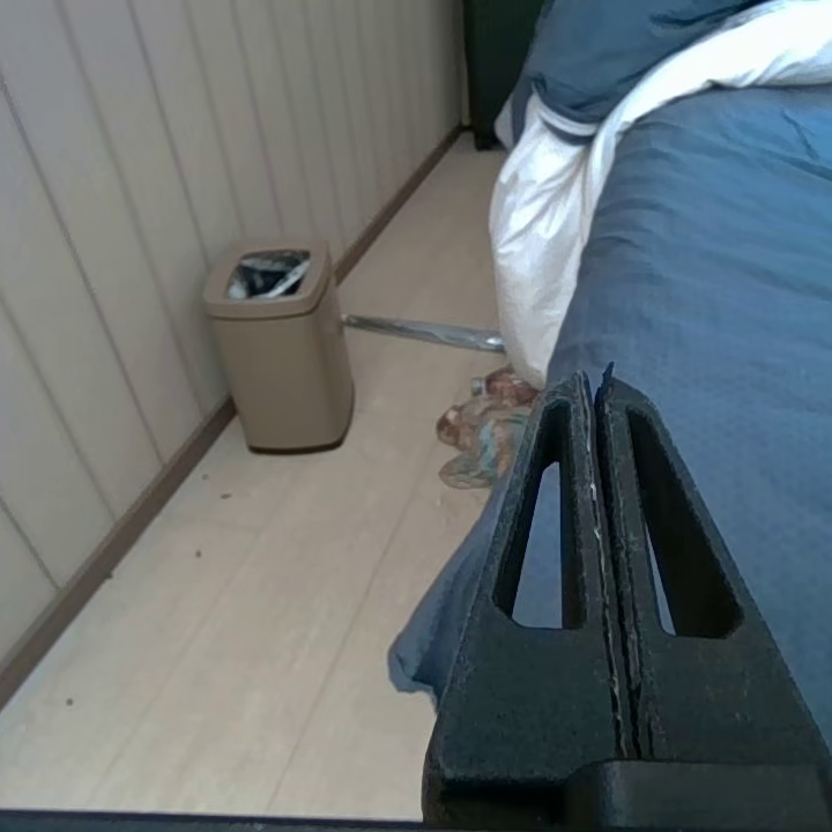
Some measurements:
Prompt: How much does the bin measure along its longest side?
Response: Roughly 11.8 inches.

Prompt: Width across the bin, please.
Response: Roughly 6.3 inches.

